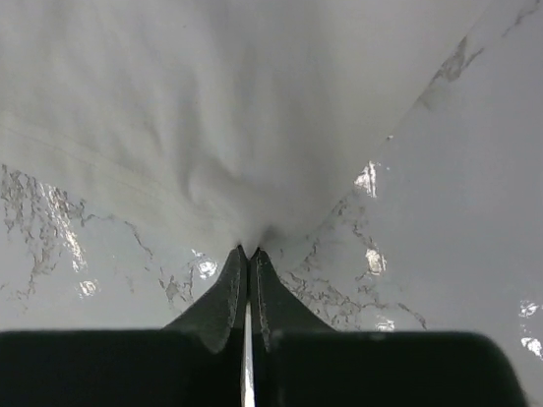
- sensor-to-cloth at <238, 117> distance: 0.137 metres.
